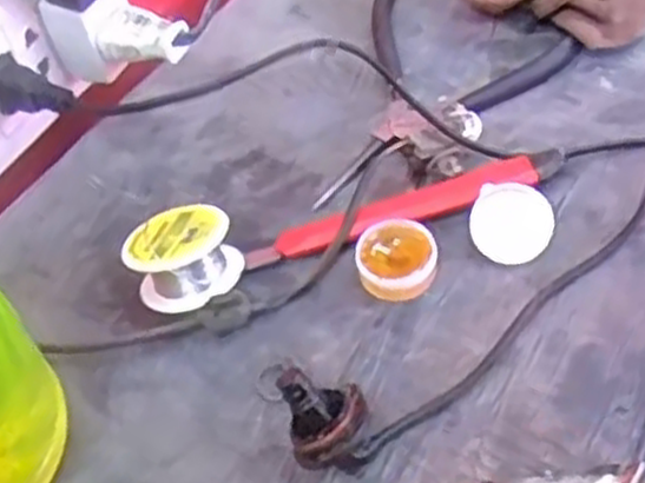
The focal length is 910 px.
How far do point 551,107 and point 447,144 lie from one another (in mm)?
64

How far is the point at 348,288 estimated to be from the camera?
1.264 ft

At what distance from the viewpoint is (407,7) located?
49.2 cm

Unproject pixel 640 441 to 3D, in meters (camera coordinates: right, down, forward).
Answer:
(0.114, 0.071, 0.318)

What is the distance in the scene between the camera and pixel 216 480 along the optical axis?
1.113ft

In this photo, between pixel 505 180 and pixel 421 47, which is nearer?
pixel 505 180

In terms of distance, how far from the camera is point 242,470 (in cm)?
33.9

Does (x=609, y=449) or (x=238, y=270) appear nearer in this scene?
(x=609, y=449)

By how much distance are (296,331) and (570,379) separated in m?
0.111

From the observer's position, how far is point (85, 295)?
39.6 cm

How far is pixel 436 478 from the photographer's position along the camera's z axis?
32.6 cm

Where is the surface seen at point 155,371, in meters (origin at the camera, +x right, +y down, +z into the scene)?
(-0.066, 0.052, 0.368)

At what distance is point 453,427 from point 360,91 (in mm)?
193

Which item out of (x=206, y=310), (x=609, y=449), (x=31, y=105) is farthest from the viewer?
(x=31, y=105)

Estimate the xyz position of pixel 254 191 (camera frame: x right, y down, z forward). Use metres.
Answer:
(-0.031, -0.023, 0.421)

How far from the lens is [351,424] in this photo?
320 mm

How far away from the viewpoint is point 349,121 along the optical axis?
450mm

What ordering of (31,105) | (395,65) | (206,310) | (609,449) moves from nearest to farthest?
1. (609,449)
2. (206,310)
3. (31,105)
4. (395,65)

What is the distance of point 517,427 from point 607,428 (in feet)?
0.107

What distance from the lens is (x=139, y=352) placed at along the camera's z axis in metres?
0.372

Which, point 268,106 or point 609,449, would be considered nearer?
point 609,449

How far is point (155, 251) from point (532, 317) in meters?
0.152

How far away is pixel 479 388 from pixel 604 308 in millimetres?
61
